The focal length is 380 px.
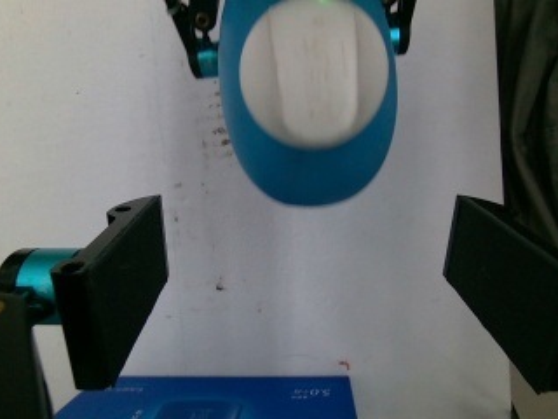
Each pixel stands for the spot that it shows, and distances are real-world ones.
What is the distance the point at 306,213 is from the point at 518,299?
266 millimetres

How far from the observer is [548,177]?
0.353 meters

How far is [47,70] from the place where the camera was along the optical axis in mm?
357

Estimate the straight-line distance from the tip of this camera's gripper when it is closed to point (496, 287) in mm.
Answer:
50

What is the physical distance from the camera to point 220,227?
0.352 m

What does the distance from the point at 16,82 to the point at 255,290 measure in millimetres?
307

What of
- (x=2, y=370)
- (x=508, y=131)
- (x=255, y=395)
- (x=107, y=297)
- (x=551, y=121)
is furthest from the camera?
(x=508, y=131)

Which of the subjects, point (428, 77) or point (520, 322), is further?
point (428, 77)

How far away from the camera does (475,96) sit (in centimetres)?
33.1

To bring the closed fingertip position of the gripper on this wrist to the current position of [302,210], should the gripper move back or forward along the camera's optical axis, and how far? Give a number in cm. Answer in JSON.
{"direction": "forward", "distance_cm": 23.3}

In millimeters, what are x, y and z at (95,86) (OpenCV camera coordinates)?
(-175, -117, 354)

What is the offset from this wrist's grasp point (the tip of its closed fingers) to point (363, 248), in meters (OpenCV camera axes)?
(0.068, 0.029, 0.231)

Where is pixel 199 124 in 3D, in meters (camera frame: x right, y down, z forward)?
(-0.074, -0.079, 0.349)

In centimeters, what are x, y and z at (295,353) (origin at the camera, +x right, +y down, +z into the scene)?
(1.5, 13.4, 35.2)

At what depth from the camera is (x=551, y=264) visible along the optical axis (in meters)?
0.072

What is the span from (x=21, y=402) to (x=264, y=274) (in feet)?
1.008

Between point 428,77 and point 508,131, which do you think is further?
point 508,131

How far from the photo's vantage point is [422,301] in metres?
0.342

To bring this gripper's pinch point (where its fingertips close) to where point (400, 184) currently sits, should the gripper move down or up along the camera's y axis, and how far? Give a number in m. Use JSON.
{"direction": "up", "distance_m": 0.029}

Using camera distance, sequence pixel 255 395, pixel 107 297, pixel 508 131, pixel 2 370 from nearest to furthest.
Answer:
pixel 2 370 → pixel 107 297 → pixel 255 395 → pixel 508 131

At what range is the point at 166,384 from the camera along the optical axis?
0.348 m

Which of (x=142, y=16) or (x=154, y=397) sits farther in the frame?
(x=142, y=16)

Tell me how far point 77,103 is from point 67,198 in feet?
0.299

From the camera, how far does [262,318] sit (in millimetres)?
353

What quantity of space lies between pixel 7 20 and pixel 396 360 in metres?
0.491

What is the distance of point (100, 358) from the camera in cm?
7.1
